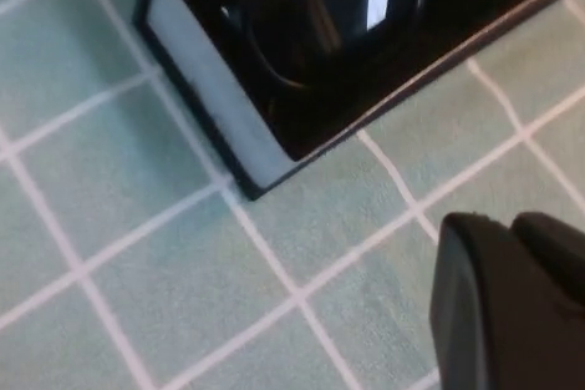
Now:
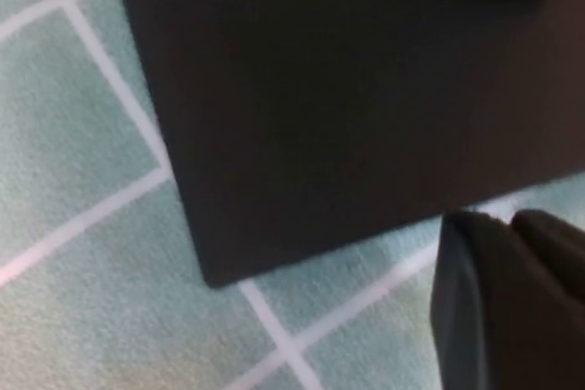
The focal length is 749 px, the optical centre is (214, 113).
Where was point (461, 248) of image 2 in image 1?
on the gripper
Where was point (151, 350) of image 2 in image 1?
[140, 177]
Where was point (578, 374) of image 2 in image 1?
on the gripper
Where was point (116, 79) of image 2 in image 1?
[117, 16]
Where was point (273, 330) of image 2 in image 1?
[214, 168]
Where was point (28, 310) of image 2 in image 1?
[62, 151]
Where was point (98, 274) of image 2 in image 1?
[107, 132]
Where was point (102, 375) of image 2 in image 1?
[110, 190]
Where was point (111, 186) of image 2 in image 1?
[114, 80]
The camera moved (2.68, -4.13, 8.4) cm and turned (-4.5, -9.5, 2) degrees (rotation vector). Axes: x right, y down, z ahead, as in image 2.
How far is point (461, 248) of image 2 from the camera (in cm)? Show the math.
In image 1: it moves with the camera, so can't triangulate
Estimated depth ~ 10.1 cm
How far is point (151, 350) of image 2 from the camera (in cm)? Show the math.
In image 1: (140, 177)
Lens distortion: small
Corrected for the turn = (140, 177) rotated by (4.5, 9.5, -2) degrees = (266, 118)
Parallax in y = 118 - 350 = -232 px
Pixels from centre = 118 - 113 = 5 px
Depth = (focal length * move down - pixels from centre * move ahead) / parallax = (749 * (-4.13) - 5 * 8.4) / (-232) = (-3093.37 - 42) / (-232) = -3135.37 / (-232) = 13.5 cm
